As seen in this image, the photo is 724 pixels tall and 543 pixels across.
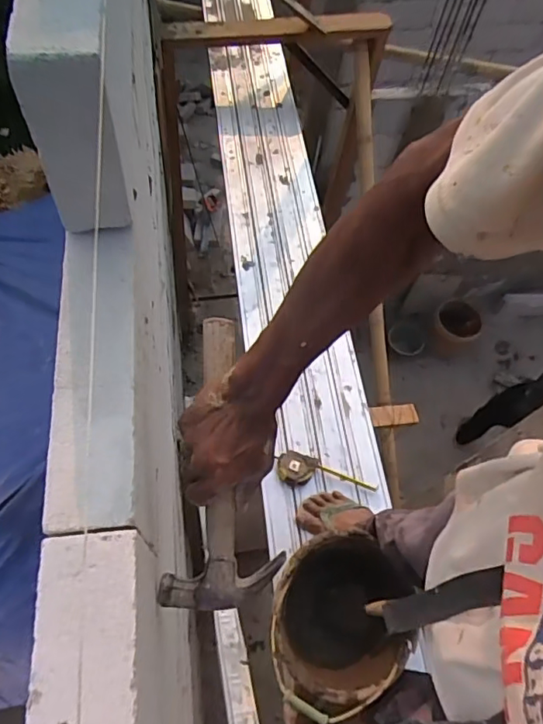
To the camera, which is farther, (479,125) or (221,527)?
(221,527)

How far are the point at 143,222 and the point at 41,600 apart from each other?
73.5 cm

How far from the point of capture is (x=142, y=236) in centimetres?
99.3

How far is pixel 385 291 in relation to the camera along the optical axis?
46.0 centimetres

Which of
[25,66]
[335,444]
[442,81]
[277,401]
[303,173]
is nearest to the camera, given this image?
[25,66]

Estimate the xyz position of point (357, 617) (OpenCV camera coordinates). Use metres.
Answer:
(0.180, 0.541, 1.175)

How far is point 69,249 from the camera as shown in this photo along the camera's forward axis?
0.562 metres

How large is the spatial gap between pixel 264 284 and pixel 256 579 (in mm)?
1229

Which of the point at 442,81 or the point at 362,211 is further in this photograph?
the point at 442,81

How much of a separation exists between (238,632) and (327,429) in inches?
29.89

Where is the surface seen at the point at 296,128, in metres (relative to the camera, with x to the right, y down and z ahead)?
(0.105, -0.984, 2.173)

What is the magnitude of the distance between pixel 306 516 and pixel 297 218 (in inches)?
41.04

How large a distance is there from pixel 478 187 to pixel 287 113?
219.1cm

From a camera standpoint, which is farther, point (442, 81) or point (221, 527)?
point (442, 81)

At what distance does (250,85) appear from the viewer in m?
2.402

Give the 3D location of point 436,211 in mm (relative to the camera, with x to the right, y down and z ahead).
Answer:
(97, -90, 315)

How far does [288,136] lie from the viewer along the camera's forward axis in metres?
2.136

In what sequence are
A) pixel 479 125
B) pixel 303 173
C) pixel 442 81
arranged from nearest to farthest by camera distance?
pixel 479 125
pixel 303 173
pixel 442 81

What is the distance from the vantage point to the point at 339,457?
1.406 m

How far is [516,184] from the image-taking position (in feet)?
0.919

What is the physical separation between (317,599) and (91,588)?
2.883 ft

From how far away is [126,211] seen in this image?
0.554 m

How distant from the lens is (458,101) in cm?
236.0
